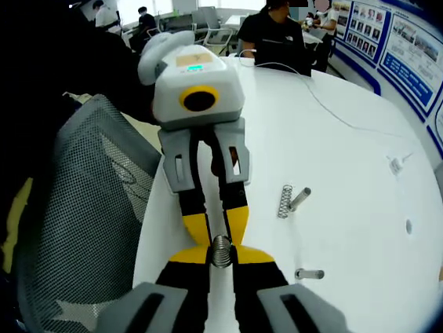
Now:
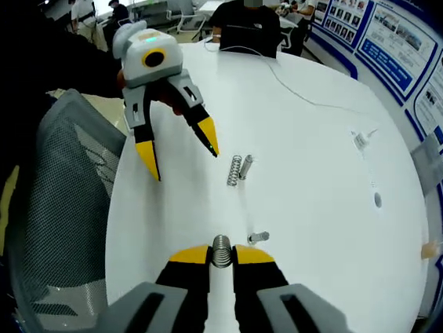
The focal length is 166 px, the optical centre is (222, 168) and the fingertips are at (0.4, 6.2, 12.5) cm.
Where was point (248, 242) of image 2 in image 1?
[295, 276]
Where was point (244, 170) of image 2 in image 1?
[296, 202]
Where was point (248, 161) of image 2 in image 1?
[305, 194]
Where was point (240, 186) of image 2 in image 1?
[290, 219]
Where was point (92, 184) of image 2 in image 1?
[120, 204]
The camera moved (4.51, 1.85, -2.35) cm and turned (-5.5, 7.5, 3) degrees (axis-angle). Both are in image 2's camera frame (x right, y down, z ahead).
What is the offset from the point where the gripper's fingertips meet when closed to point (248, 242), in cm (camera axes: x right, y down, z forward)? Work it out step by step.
In image 1: (295, 276)
Lens distortion: too large to triangulate
Depth ≈ 22.6 cm
Right of the camera ≈ 3.9 cm
Down from the camera ≈ 10.9 cm
From the fingertips = (right, down, depth) - fingertips = (3.9, 10.9, 22.6) - (0.4, 6.2, 12.5) = (3.5, 4.7, 10.1) cm
If I closed now, would that point be between the fingertips? no
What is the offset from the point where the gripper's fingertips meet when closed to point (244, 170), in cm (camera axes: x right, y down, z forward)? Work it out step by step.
In image 1: (296, 202)
Lens distortion: too large to triangulate
Depth ≈ 25.1 cm
Right of the camera = (x - centre x) * depth / focal length = (244 - 222) * 25.1 / 166 = 3.3 cm
Down from the camera = (y - centre y) * depth / focal length = (170 - 168) * 25.1 / 166 = 0.3 cm
From the fingertips = (right, down, depth) - fingertips = (3.3, 0.3, 25.1) - (0.4, 6.2, 12.5) = (2.9, -5.9, 12.6) cm
If I closed now, would that point be between the fingertips? no
